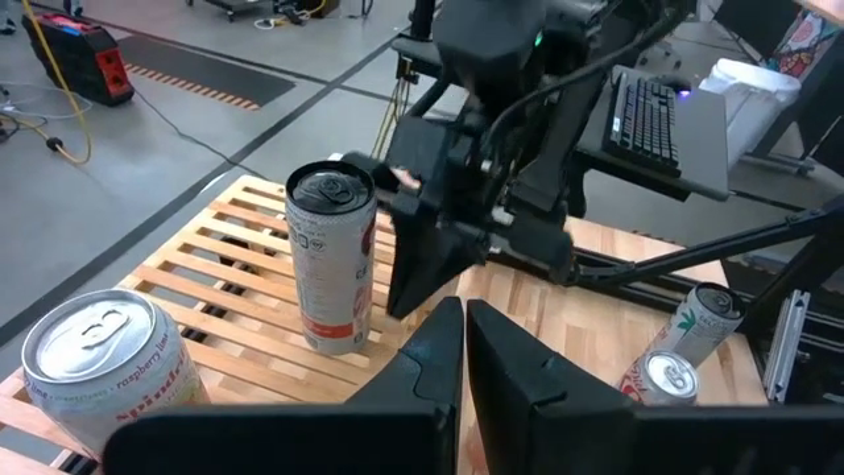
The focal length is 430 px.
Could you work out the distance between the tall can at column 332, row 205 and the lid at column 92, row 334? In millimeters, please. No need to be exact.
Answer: The vector from the tall can at column 332, row 205 to the lid at column 92, row 334 has a length of 135 mm.
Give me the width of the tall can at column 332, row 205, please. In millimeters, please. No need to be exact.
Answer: The breadth of the tall can at column 332, row 205 is about 51 mm.
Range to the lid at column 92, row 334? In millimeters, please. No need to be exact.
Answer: The scene depth at the lid at column 92, row 334 is 206 mm.
